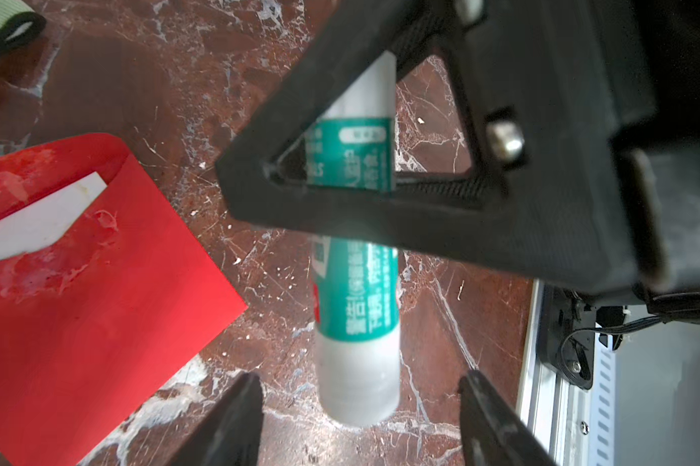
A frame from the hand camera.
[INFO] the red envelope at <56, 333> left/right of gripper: left
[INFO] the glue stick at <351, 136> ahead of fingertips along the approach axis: 1.2 centimetres
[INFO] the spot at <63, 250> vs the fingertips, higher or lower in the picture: higher
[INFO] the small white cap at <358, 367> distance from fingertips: 1.6 centimetres
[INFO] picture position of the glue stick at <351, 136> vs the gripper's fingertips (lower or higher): higher
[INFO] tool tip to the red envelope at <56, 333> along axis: 5.4 centimetres
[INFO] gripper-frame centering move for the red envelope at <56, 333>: 14.5 centimetres to the left / 3.9 centimetres down
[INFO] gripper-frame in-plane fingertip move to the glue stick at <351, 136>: 0.2 centimetres to the left / 6.5 centimetres up
